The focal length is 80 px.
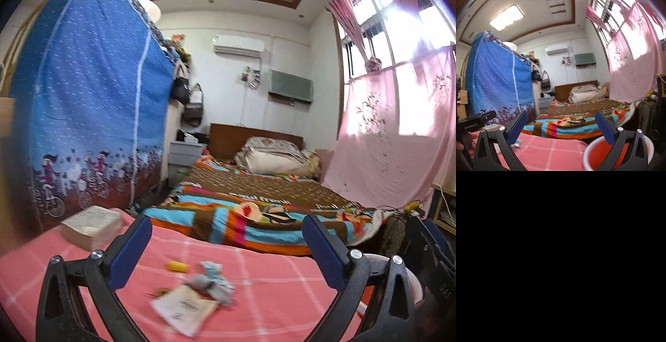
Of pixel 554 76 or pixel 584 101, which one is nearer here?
pixel 584 101

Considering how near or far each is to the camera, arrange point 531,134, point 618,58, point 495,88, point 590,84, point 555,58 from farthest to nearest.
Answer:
point 555,58 → point 590,84 → point 618,58 → point 495,88 → point 531,134

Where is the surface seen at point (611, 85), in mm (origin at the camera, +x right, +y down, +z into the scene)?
(1107, -55, 1473)

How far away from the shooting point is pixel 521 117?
0.10 metres

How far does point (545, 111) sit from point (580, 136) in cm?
96.9

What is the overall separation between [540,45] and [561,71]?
140.9 centimetres

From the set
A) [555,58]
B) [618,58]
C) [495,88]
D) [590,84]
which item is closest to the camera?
[495,88]

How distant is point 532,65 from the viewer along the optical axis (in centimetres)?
206.8

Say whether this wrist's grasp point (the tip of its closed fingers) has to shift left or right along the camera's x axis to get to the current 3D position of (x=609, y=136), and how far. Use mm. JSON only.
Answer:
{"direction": "right", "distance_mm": 56}

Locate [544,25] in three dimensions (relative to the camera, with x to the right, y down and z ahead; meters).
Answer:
(-0.600, -2.379, 2.386)

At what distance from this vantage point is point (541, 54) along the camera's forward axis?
9.281 ft

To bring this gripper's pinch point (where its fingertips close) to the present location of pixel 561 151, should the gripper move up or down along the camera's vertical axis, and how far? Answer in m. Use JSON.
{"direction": "down", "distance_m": 0.182}

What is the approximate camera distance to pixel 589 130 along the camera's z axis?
509 millimetres

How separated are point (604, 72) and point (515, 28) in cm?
349.4

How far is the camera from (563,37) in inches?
108.27

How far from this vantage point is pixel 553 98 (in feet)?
7.67

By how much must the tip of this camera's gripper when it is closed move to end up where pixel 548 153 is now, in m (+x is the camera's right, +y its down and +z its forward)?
(-0.040, 0.180, 0.068)

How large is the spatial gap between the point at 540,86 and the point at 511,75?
1383 millimetres

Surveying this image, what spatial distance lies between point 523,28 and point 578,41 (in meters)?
2.22

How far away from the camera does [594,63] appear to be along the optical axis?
8.035 ft

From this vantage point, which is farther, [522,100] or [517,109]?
[522,100]

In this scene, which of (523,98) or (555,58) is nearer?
(523,98)

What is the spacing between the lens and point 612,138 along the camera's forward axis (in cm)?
6.2

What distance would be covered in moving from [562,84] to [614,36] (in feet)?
6.82

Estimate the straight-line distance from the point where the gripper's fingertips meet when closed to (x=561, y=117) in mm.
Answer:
867

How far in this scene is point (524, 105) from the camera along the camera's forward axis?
1.39 m

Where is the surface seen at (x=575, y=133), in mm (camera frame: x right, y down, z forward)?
(117, 340, 523)
